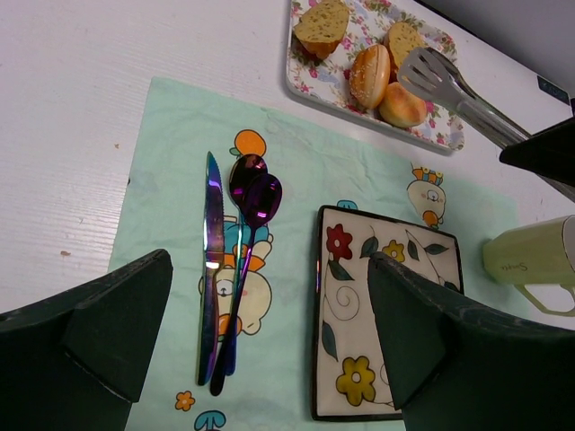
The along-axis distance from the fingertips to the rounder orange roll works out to 313 mm.
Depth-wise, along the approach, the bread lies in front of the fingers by 321 mm.
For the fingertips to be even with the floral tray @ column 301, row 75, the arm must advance 329 mm.
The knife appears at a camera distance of 333 mm.
